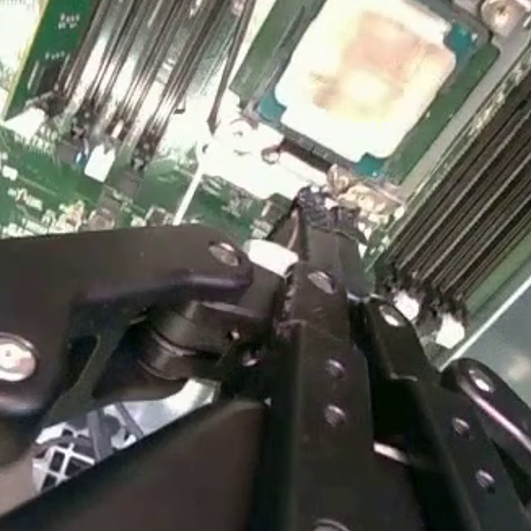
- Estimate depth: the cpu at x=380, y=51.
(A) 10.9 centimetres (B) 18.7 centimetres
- (B) 18.7 centimetres
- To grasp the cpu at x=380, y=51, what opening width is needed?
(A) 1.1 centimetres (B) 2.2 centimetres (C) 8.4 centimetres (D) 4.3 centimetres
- (D) 4.3 centimetres
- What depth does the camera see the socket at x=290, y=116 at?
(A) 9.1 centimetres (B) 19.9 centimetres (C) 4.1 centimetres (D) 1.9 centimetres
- (B) 19.9 centimetres
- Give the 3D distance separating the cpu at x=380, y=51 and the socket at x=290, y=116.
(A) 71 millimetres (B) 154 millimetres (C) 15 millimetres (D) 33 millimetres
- (D) 33 millimetres
